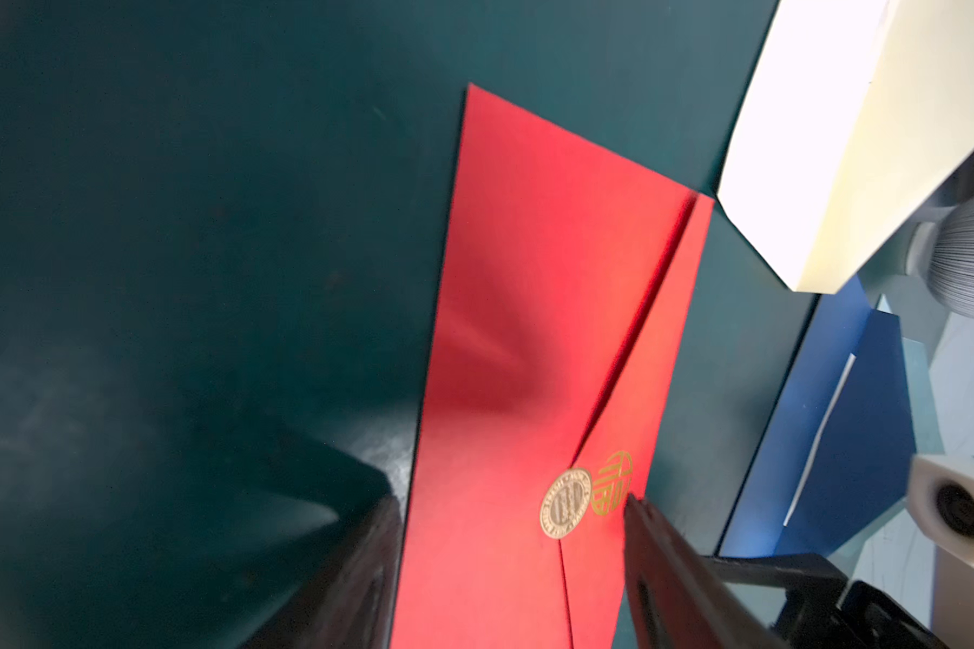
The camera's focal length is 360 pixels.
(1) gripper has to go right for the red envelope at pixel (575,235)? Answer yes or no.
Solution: Yes
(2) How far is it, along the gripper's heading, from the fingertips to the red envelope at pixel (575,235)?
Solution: 4.7 centimetres more.
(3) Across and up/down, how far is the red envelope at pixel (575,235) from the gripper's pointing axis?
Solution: It's 1.9 centimetres to the right and 5.8 centimetres up.
